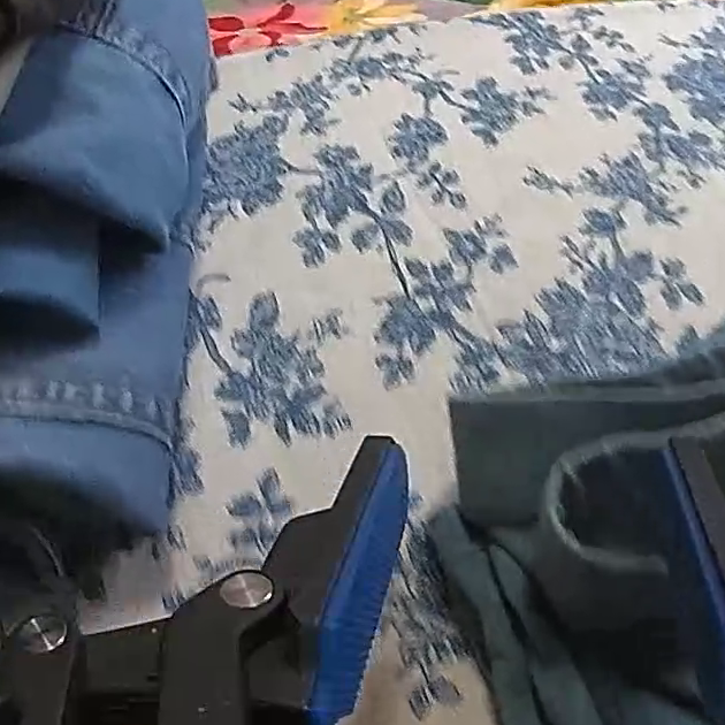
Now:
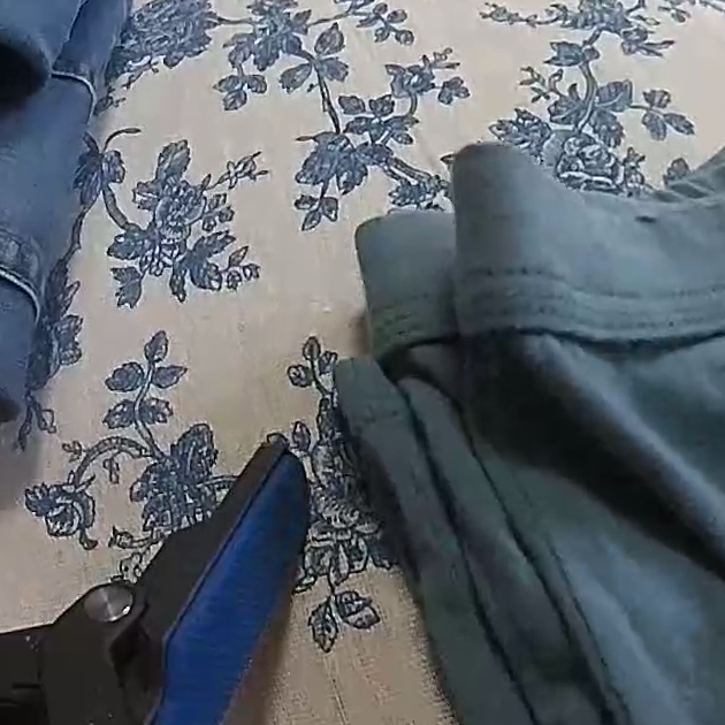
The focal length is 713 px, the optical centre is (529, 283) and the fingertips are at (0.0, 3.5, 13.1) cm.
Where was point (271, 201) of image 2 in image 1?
[355, 359]
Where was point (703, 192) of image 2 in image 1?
[714, 374]
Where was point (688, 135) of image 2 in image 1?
[699, 305]
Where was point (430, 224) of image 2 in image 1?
[503, 409]
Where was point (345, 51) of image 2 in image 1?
[407, 212]
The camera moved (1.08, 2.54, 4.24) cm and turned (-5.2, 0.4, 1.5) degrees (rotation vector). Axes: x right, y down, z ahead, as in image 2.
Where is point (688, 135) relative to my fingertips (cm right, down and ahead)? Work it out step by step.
Match in image 1: (699, 305)
Lens distortion: small
With the camera's turn undone = (699, 305) rotated by (5.2, -0.4, -1.5) degrees = (694, 236)
Shift in y = 236 - 135 = 101 px
Pixels from centre = 236 - 283 = -47 px
Depth = (focal length * move down - pixels from centre * move ahead) / shift = (713 * 2.54 - (-47) * 4.24) / 101 = (1811.02 - (-199.28)) / 101 = 2010.3 / 101 = 19.9 cm
Right of the camera ~ 4.6 cm
Down from the camera ~ -4.3 cm
From the fingertips = (right, down, depth) - fingertips = (4.6, -4.3, 19.9) - (0.0, 3.5, 13.1) = (4.6, -7.8, 6.8) cm
Would the fingertips close on that exact spot? no
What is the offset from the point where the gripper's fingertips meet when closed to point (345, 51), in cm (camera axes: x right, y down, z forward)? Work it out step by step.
Match in image 1: (407, 212)
Lens distortion: too large to triangulate
Depth by eye ~ 21.2 cm
Right of the camera ~ -5.8 cm
Down from the camera ~ -7.4 cm
From the fingertips = (right, down, depth) - fingertips = (-5.8, -7.4, 21.2) - (0.0, 3.5, 13.1) = (-5.8, -10.9, 8.1) cm
Would the fingertips close on that exact spot? no
